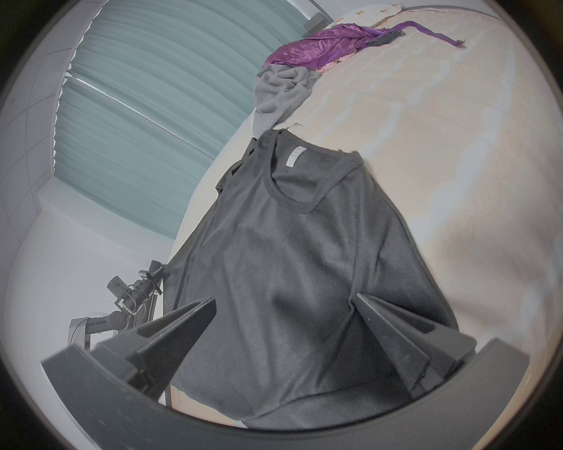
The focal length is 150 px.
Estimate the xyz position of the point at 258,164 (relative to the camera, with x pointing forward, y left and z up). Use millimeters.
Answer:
(247, 39, 103)

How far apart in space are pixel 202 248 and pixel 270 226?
207mm

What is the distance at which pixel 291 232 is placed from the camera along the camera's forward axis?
136 mm

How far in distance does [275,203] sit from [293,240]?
0.193ft

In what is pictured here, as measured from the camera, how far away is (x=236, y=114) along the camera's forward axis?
1.237 m

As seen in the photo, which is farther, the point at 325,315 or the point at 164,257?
the point at 164,257

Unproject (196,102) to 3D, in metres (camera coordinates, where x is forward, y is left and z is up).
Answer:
(1.061, 0.793, 1.145)

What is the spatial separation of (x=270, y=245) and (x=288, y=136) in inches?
6.67

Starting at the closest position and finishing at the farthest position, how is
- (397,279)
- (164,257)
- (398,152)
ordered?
(397,279) < (398,152) < (164,257)

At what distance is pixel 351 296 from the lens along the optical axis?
81 millimetres

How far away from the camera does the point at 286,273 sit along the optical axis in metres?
0.121

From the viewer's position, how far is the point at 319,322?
0.084 m

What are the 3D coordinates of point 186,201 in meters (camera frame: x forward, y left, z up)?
(1.846, 1.276, 0.319)

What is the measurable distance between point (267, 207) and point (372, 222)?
0.121m

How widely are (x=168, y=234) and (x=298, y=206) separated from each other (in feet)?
9.206

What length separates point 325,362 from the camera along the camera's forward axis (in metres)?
0.066

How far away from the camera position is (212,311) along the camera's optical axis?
8.5cm

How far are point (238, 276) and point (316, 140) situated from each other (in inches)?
7.58

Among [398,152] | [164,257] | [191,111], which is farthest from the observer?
[164,257]

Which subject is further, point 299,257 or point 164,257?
point 164,257

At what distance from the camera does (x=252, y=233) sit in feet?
0.596

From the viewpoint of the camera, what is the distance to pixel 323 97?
21.6 cm

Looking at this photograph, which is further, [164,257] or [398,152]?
[164,257]
